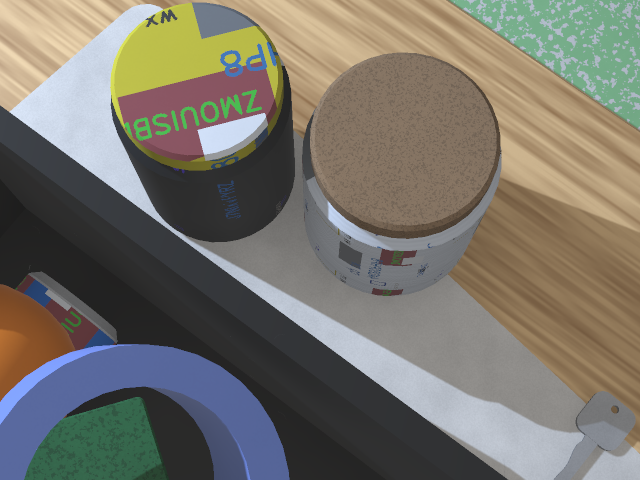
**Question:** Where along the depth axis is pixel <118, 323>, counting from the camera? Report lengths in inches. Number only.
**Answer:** 21.0

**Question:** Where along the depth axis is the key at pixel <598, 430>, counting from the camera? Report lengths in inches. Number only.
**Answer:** 20.5

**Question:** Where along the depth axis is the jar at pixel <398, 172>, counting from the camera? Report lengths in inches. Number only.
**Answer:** 17.3

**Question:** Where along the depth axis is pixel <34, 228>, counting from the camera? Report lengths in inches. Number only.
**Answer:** 21.5

